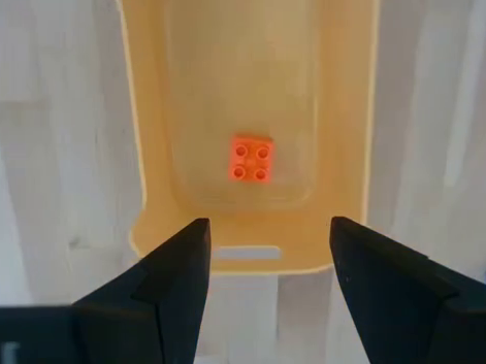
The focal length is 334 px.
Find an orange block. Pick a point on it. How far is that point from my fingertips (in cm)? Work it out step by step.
Where the fingertips would meet: pixel (271, 235), depth ~ 10.9 cm
Orange block: pixel (252, 158), depth ~ 25.2 cm
Ahead = object depth - fingertip depth = 25.2 - 10.9 = 14.3 cm
Right of the fingertips ~ 0.0 cm
Down from the fingertips ~ -3.4 cm
Distance = sqrt(ahead**2 + right**2 + down**2) = sqrt(14.3**2 + 0.0**2 + (-3.4)**2) = 14.7 cm
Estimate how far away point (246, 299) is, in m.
0.31
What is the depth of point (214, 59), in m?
0.25
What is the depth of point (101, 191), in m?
0.29
